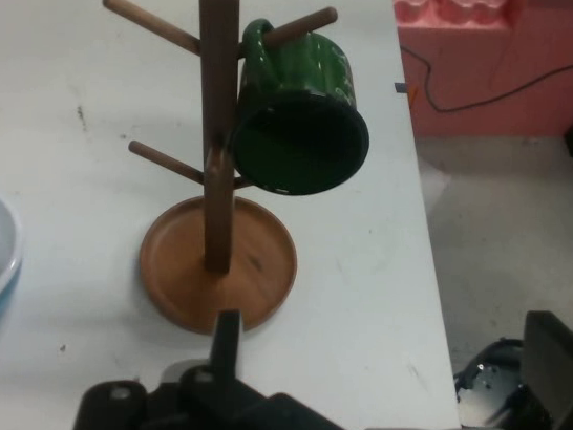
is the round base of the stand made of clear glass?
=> no, the round base is brown and looks like wood.
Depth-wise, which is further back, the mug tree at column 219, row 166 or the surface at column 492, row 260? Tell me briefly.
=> The surface at column 492, row 260 is the farther one.
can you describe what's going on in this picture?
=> a wooden stand with pegs sits on a white tabletop, with a green mug hanging from it. part of a pale round item shows at the left edge, and dark gripper parts are at the bottom. off to the right there's a pinkish-red object with a dark cable in front of it and a grey floor below.
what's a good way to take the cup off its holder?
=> grip it gently and slide it off the peg
